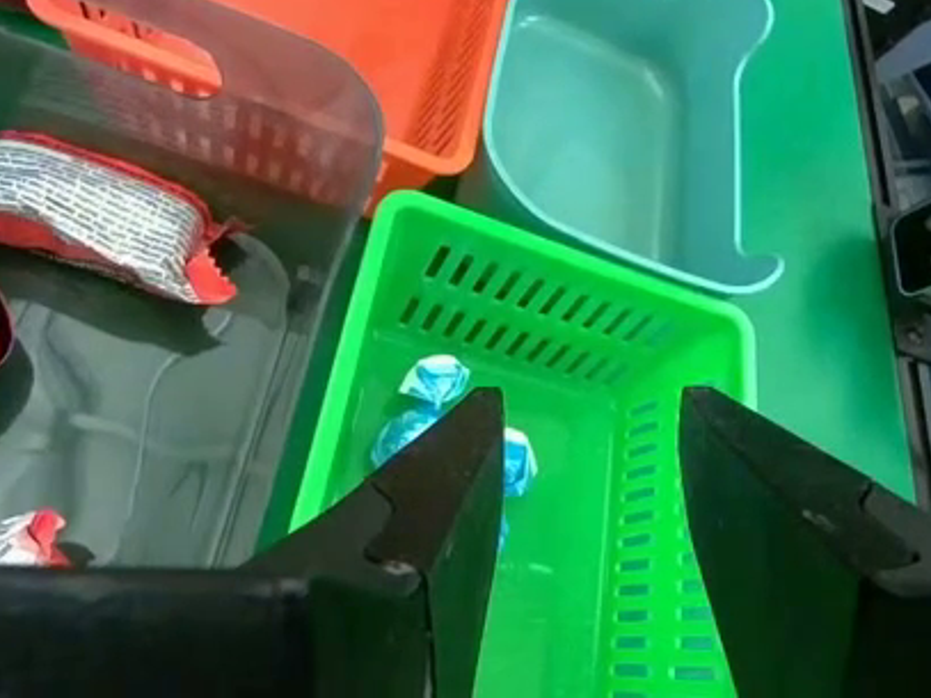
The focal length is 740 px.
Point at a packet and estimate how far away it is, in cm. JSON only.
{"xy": [51, 197], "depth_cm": 18.2}
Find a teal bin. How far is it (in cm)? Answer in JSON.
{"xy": [607, 170], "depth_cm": 29.6}
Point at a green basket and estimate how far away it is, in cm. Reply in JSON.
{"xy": [575, 332], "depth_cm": 22.4}
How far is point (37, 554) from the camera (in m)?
0.149
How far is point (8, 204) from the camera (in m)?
0.176
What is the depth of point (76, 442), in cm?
18.7
